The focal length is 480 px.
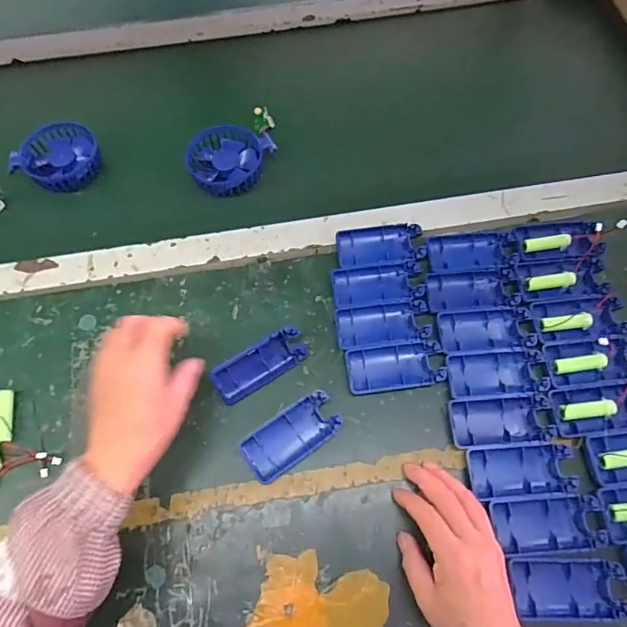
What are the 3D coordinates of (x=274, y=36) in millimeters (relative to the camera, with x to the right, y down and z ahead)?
(-58, -408, 712)

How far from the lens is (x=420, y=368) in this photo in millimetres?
476

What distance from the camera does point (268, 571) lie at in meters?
0.41

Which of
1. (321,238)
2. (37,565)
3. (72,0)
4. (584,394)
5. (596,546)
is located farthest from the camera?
(72,0)

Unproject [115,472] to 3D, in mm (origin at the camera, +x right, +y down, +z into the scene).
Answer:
(-145, 117, 354)

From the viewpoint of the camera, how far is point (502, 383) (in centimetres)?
46.7

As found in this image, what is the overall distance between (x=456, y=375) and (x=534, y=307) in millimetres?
110

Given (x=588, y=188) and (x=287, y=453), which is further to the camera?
(x=588, y=188)

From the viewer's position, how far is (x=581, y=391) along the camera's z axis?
18.03 inches

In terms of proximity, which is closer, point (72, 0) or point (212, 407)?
point (212, 407)

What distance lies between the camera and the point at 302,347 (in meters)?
0.49

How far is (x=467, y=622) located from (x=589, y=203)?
0.45 m

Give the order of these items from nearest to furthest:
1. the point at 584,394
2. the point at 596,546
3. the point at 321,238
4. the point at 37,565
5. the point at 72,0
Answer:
the point at 37,565 < the point at 596,546 < the point at 584,394 < the point at 321,238 < the point at 72,0

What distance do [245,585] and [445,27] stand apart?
775 mm

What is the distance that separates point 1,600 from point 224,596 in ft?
0.56

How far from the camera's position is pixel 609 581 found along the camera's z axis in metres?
0.40

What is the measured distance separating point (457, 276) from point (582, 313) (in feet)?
0.41

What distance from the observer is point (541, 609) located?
396mm

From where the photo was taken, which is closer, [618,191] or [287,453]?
[287,453]

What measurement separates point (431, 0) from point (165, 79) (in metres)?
0.41

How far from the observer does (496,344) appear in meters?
0.48

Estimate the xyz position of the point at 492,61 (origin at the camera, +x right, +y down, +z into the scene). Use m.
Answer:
(0.301, -0.423, 0.812)

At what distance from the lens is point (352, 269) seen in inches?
20.50
